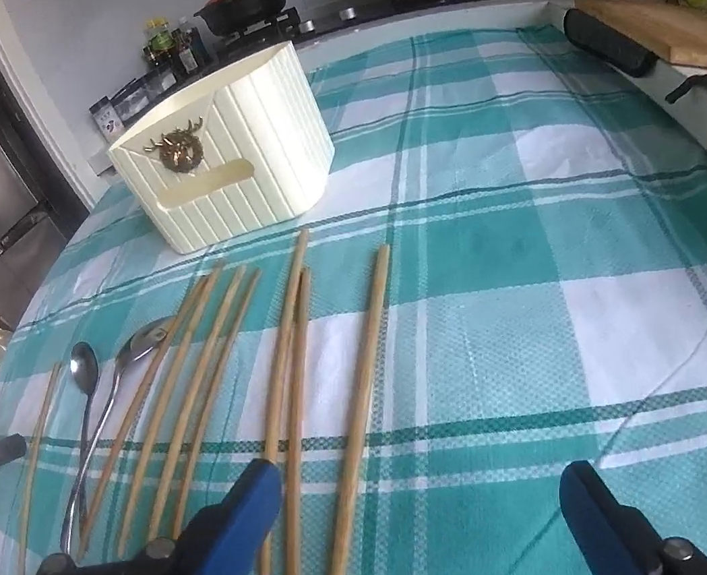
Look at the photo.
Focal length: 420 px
> I need to know which of pixel [393, 529] and the cream ribbed holder box at [222, 165] is farther from the camera. Tell me briefly.
The cream ribbed holder box at [222, 165] is deeper.
> which one closer to camera, pixel [657, 182] or pixel [298, 153]? Tell me briefly.
Pixel [657, 182], by the look of it.
> the depth at pixel [635, 253], in centimeters? Tell me briefly.
19.4 cm or so.
> Say the depth of pixel [126, 545]. [centimeters] Tell me briefly.
17.9 cm.
> Tell me the distance from the viewpoint to pixel [147, 250]. [centimeters] Tell me briefly.
Approximately 41.5 cm.
> Is it more than 50 cm from the camera to pixel [349, 336]? Answer yes or no.
no
